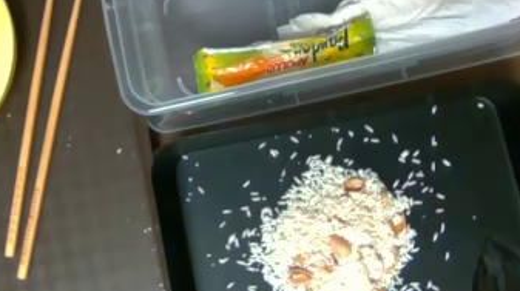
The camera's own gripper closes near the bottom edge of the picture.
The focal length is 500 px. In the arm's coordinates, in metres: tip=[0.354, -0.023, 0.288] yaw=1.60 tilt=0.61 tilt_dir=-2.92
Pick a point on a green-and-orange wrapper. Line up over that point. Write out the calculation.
Green-and-orange wrapper: pixel (227, 66)
Going straight down, the gripper lands at: (274, 205)
Gap right in the picture: about -0.032 m
Gap up in the picture: about 0.102 m
Picture right, in the arm's axes = (cos(yaw), sin(yaw)) = (cos(1.60), sin(1.60)) = (-0.029, 1.000)
Picture up, in the arm's axes = (-sin(yaw), cos(yaw)) = (-1.000, -0.029)
Move = gap right * picture right + gap up * picture up = -0.032 * (-0.029, 1.000) + 0.102 * (-1.000, -0.029) = (-0.101, -0.035) m
Goal = tip + move = (0.354, -0.023) + (-0.101, -0.035) = (0.253, -0.058) m
Length of the move = sqrt((-0.101)^2 + (-0.035)^2) = 0.107 m
Lined up before the move (within 0.02 m)? 0.107 >= 0.02, so no
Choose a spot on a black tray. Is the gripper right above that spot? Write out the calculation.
Black tray: pixel (483, 123)
Going straight down, the gripper lands at: (274, 205)
Gap right in the picture: about 0.155 m
Gap up in the picture: about 0.061 m
Picture right, in the arm's axes = (cos(yaw), sin(yaw)) = (cos(1.60), sin(1.60)) = (-0.029, 1.000)
Picture up, in the arm's axes = (-sin(yaw), cos(yaw)) = (-1.000, -0.029)
Move = gap right * picture right + gap up * picture up = 0.155 * (-0.029, 1.000) + 0.061 * (-1.000, -0.029) = (-0.065, 0.153) m
Goal = tip + move = (0.354, -0.023) + (-0.065, 0.153) = (0.289, 0.130) m
Length of the move = sqrt((-0.065)^2 + 0.153^2) = 0.166 m
Lined up (within 0.02 m)? 0.166 >= 0.02, so no
